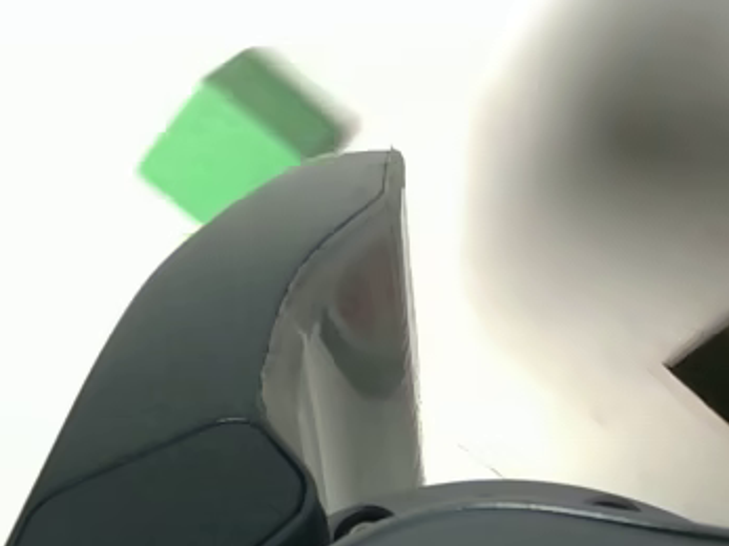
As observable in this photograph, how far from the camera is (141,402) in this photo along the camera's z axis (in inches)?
3.20

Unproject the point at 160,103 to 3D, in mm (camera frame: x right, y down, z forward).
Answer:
(-69, -57, 277)

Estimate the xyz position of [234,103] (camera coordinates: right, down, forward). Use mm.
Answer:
(-37, -48, 233)

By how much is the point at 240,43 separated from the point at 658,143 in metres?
0.138

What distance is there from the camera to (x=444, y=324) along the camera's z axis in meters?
0.299

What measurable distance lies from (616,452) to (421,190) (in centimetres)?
12.8

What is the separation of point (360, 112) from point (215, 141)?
0.053 m

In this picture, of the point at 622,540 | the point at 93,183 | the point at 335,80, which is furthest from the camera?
the point at 93,183

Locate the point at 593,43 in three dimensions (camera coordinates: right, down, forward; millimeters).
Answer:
(70, -70, 245)

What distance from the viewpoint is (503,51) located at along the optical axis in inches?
9.86

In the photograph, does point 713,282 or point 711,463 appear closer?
point 713,282

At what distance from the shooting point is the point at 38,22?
27.1cm

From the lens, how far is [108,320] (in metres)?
0.322

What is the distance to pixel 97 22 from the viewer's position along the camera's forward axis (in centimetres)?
26.7

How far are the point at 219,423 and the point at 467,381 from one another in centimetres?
23.8

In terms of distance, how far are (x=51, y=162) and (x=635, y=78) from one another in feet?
0.661

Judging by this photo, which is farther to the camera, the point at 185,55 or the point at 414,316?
the point at 414,316

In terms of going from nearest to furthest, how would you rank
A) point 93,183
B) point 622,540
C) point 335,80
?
point 622,540 < point 335,80 < point 93,183

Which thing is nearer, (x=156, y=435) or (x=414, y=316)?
(x=156, y=435)

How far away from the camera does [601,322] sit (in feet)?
0.945

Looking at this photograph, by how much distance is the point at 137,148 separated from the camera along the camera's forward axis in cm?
28.6

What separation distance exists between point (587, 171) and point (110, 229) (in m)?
0.171

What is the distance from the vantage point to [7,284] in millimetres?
322
